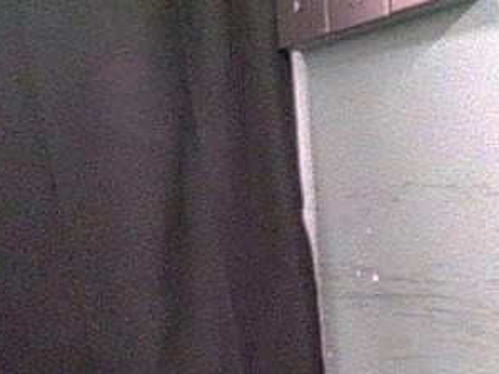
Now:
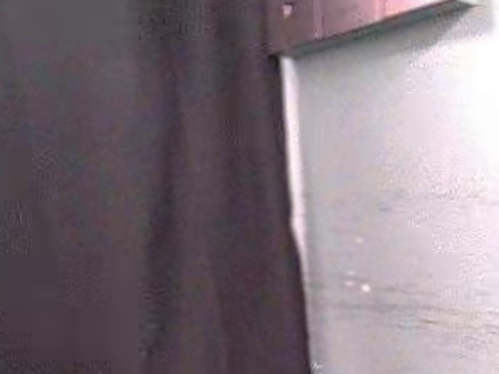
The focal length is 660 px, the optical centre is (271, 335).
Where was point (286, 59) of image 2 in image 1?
[295, 53]
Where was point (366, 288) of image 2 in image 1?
[375, 278]
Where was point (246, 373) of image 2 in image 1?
[258, 361]
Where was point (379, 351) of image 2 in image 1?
[388, 339]
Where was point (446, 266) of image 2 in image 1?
[453, 255]
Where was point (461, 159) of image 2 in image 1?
[467, 150]
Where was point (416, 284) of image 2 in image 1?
[424, 273]
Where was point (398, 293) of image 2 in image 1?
[406, 281]
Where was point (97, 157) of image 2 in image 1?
[112, 152]
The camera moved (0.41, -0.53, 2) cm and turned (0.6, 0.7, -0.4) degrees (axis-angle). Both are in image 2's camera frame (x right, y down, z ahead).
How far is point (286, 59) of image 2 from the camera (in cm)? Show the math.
Same point in image 1: (295, 53)
Lens distortion: small
Corrected for the turn = (295, 53) rotated by (-0.6, -0.7, 0.4) degrees = (289, 61)
Disparity in x = 289 - 286 = 3 px, too small to triangulate
Estimated depth ≈ 83.8 cm
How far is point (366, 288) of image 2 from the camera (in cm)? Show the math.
Same point in image 1: (375, 278)
Lens distortion: small
Corrected for the turn = (375, 278) rotated by (-0.6, -0.7, 0.4) degrees = (367, 286)
Disparity in y = 286 - 288 = -2 px, too small to triangulate
Estimated depth ≈ 83.5 cm
